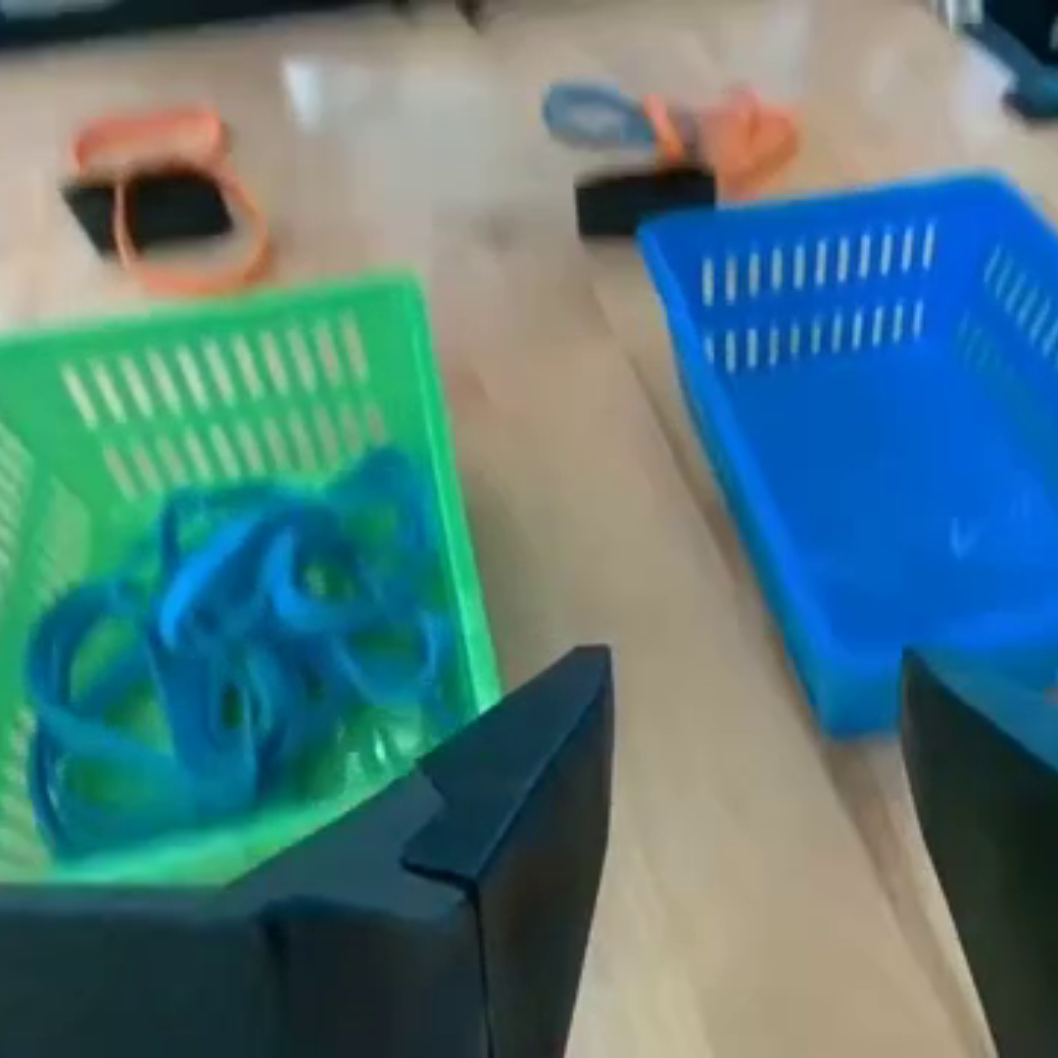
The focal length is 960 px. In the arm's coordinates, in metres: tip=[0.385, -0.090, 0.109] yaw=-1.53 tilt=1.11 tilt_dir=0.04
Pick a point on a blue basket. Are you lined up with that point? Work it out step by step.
Blue basket: pixel (1003, 498)
Going straight down, the gripper lands at: (725, 1013)
Offset right in the picture ~ 0.084 m
Offset up in the picture ~ 0.136 m
Picture right, in the arm's axes = (cos(yaw), sin(yaw)) = (cos(-1.53), sin(-1.53)) = (0.041, -0.999)
Picture up, in the arm's axes = (-sin(yaw), cos(yaw)) = (0.999, 0.041)
Move = offset right * picture right + offset up * picture up = 0.084 * (0.041, -0.999) + 0.136 * (0.999, 0.041) = (0.139, -0.078) m
Target = tip + move = (0.385, -0.090) + (0.139, -0.078) = (0.524, -0.168) m
Length of the move = sqrt(0.139**2 + (-0.078)**2) = 0.159 m
Lined up (within 0.02 m)? 0.159 >= 0.02, so no
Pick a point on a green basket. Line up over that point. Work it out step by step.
Green basket: pixel (251, 386)
Going straight down, the gripper lands at: (725, 1013)
Offset right in the picture ~ -0.122 m
Offset up in the picture ~ 0.140 m
Picture right, in the arm's axes = (cos(yaw), sin(yaw)) = (cos(-1.53), sin(-1.53)) = (0.041, -0.999)
Picture up, in the arm's axes = (-sin(yaw), cos(yaw)) = (0.999, 0.041)
Move = offset right * picture right + offset up * picture up = -0.122 * (0.041, -0.999) + 0.140 * (0.999, 0.041) = (0.135, 0.128) m
Target = tip + move = (0.385, -0.090) + (0.135, 0.128) = (0.520, 0.038) m
Length of the move = sqrt(0.135**2 + 0.128**2) = 0.186 m
Lined up to begin with (within 0.02 m)? 0.186 >= 0.02, so no
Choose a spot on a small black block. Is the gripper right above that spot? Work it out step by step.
Small black block: pixel (174, 201)
Going straight down, the gripper lands at: (725, 1013)
Offset right in the picture ~ -0.191 m
Offset up in the picture ~ 0.259 m
Picture right, in the arm's axes = (cos(yaw), sin(yaw)) = (cos(-1.53), sin(-1.53)) = (0.041, -0.999)
Picture up, in the arm's axes = (-sin(yaw), cos(yaw)) = (0.999, 0.041)
Move = offset right * picture right + offset up * picture up = -0.191 * (0.041, -0.999) + 0.259 * (0.999, 0.041) = (0.251, 0.201) m
Target = tip + move = (0.385, -0.090) + (0.251, 0.201) = (0.636, 0.111) m
Length of the move = sqrt(0.251**2 + 0.201**2) = 0.322 m
Lined up (within 0.02 m)? 0.322 >= 0.02, so no
